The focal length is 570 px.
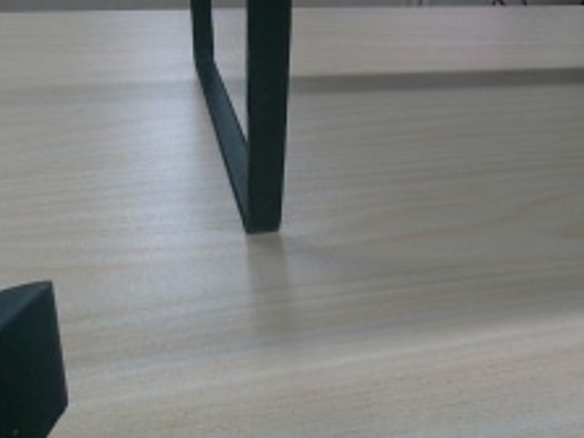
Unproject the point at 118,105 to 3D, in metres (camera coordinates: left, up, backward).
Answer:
(0.108, 0.070, -0.357)

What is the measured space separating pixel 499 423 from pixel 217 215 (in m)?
0.147

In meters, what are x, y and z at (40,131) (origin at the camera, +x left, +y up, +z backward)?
(0.143, 0.049, -0.322)

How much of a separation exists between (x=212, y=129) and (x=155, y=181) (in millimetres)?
67

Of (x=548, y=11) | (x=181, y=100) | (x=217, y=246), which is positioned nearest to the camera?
(x=217, y=246)

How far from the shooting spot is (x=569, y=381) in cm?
18.6

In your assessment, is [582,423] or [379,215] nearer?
[582,423]

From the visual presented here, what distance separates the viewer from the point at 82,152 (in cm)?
30.2

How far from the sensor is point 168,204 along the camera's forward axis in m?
0.264

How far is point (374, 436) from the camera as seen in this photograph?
16.4cm

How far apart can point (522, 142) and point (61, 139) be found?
26.7 cm

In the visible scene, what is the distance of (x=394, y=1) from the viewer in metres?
1.644

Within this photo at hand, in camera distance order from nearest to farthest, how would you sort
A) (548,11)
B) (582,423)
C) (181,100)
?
(582,423), (181,100), (548,11)

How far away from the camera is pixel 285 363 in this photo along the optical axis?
186mm

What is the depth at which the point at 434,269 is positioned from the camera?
0.766ft

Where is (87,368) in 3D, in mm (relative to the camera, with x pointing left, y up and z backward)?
(66, -48, -179)

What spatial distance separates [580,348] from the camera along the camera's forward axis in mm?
200

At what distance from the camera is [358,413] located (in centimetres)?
17.1

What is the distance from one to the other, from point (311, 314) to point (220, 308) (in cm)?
3.4

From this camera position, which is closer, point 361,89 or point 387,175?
point 387,175

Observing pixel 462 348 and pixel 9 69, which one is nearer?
pixel 462 348

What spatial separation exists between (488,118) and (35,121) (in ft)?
0.914

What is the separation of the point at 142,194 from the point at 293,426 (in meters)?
0.147
